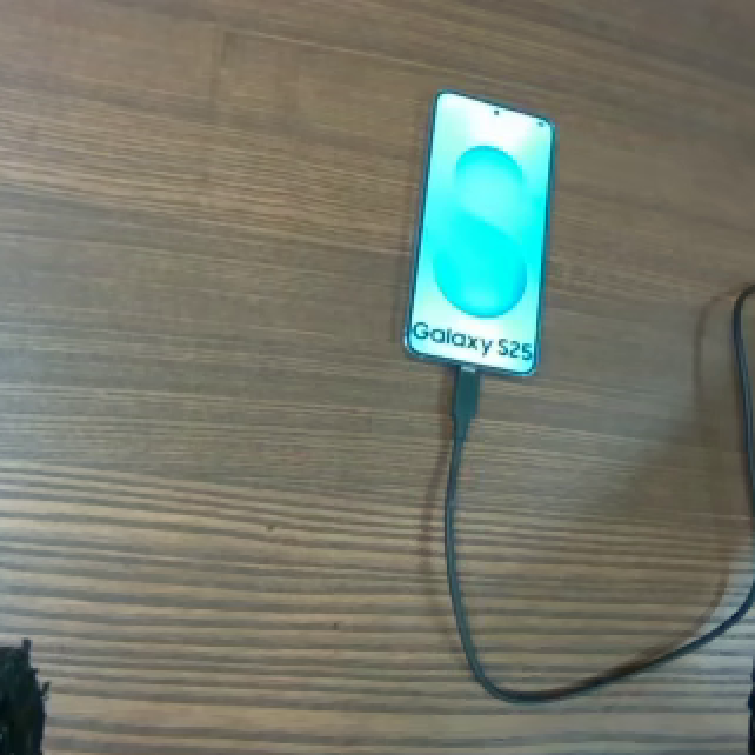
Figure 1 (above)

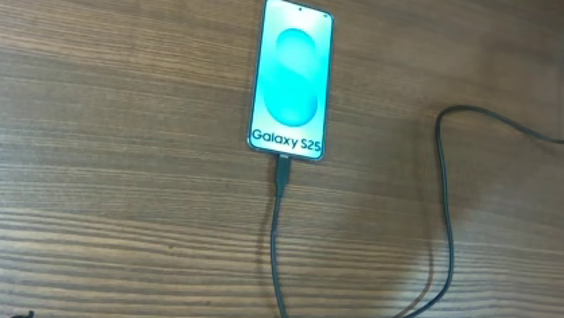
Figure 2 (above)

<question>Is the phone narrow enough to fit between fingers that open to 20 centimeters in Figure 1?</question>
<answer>Yes</answer>
